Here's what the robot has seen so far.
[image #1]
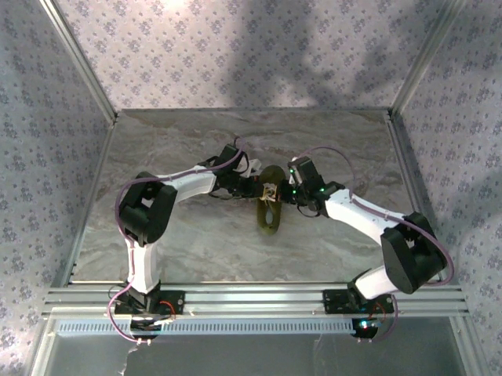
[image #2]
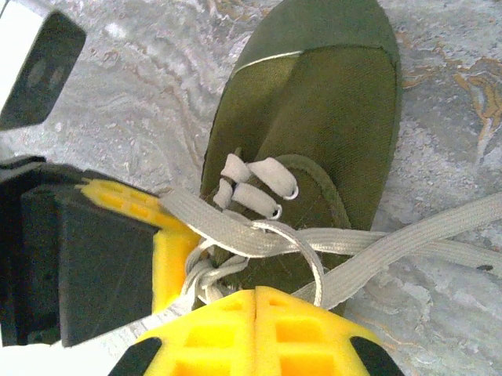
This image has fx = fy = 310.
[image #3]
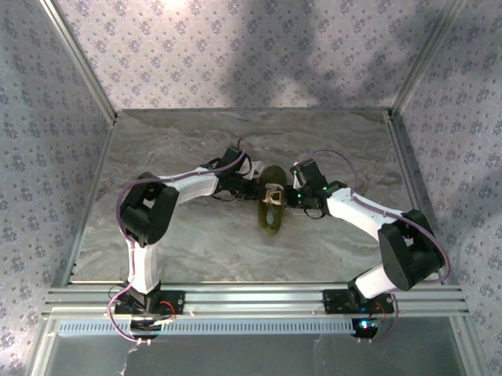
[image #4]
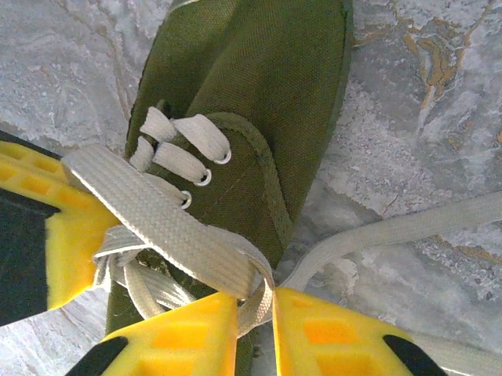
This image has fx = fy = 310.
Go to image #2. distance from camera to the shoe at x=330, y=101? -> 0.138m.
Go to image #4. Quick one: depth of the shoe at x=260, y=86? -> 0.121m.
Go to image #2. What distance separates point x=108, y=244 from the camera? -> 0.110m.
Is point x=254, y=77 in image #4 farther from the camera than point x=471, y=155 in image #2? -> No.
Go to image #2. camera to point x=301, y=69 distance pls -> 0.150m.
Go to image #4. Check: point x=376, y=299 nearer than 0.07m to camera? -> No.
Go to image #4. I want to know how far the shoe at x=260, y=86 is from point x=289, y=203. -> 0.048m.
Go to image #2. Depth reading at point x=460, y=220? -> 0.141m.
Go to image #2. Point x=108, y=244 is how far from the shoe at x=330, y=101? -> 0.109m.
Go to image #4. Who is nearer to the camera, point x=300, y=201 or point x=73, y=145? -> Point x=300, y=201.
